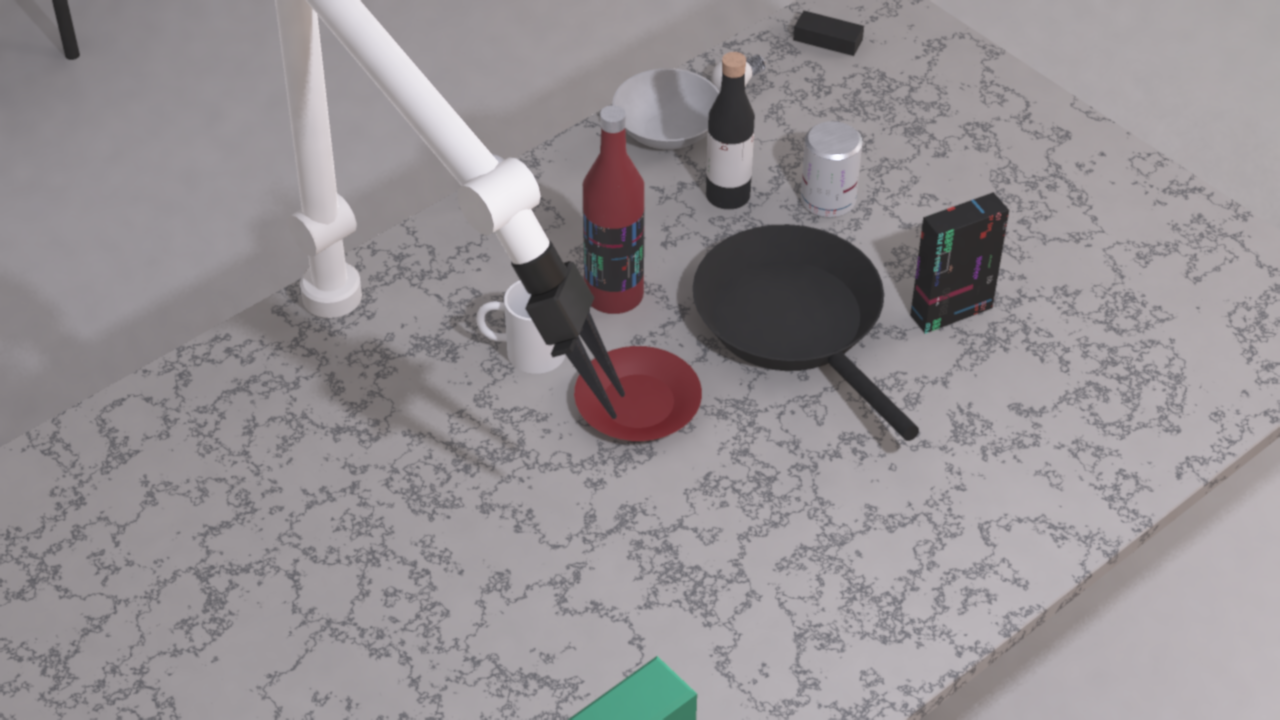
<question>Between the pan @ x=795, y=304 and the bowl @ x=666, y=107, how far is it (centimeters)? Just the number.</question>
<answer>41</answer>
<question>Camera distance of the can @ x=831, y=169 (centimeters)? Just the number.</question>
<answer>287</answer>
<question>What is the depth value of the spot at pixel x=418, y=44 (centimeters)? Just the number.</question>
<answer>425</answer>
<question>Estimate the camera's range to the box @ x=828, y=33. [centimeters] Just the number.</question>
<answer>316</answer>
<question>Check: the bowl @ x=666, y=107 nearer than 500 cm to camera? Answer yes or no.</question>
<answer>Yes.</answer>
